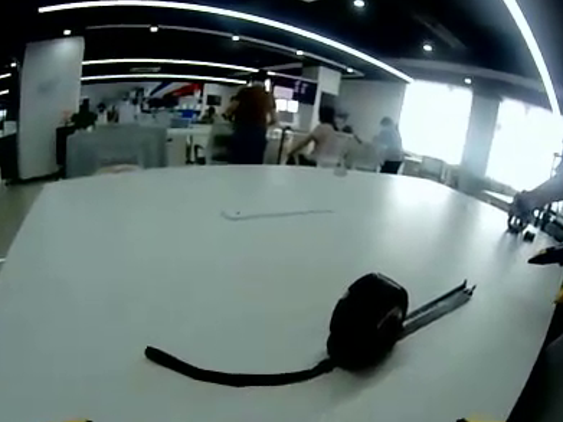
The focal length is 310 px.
[INFO] how much farther point (85, 95) is than the case @ (367, 321) (m): 4.73
[INFO] deeper object, point (52, 239) vs point (369, 120): point (369, 120)
[INFO] depth at point (305, 300) (m): 0.37
[INFO] range to point (352, 415) (m): 0.21
[INFO] lens-to-point (413, 126) distance (m): 5.73
[INFO] point (213, 85) observed depth (m): 6.24
